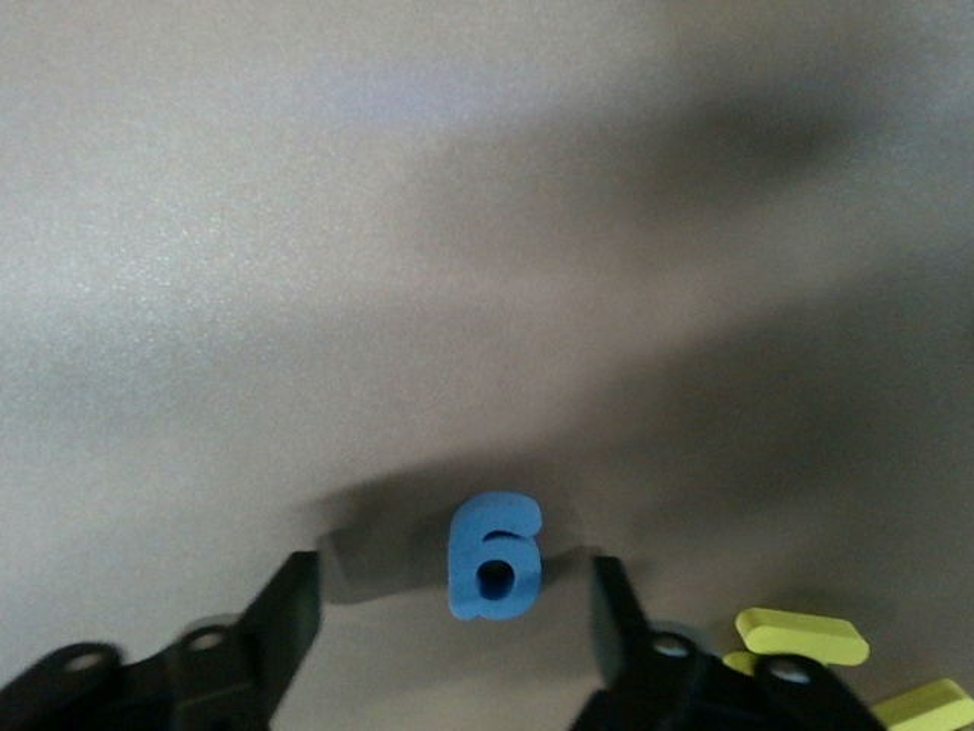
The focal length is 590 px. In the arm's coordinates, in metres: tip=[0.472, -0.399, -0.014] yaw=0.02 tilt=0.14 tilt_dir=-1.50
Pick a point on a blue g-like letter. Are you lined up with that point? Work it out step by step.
Blue g-like letter: pixel (492, 555)
Spot straight below the gripper: (454, 595)
Offset right in the image ≈ 0.010 m
Offset up in the image ≈ 0.022 m
Image right, in the arm's axes = (cos(yaw), sin(yaw)) = (cos(0.02), sin(0.02)) = (1.000, 0.020)
Image up, in the arm's axes = (-sin(yaw), cos(yaw)) = (-0.020, 1.000)
Move = offset right * image right + offset up * image up = 0.010 * (1.000, 0.020) + 0.022 * (-0.020, 1.000) = (0.010, 0.022) m
Target = tip + move = (0.472, -0.399) + (0.010, 0.022) = (0.482, -0.377) m
Distance to move = sqrt(0.010^2 + 0.022^2) = 0.024 m
Lined up (within 0.02 m)? 0.024 >= 0.02, so no
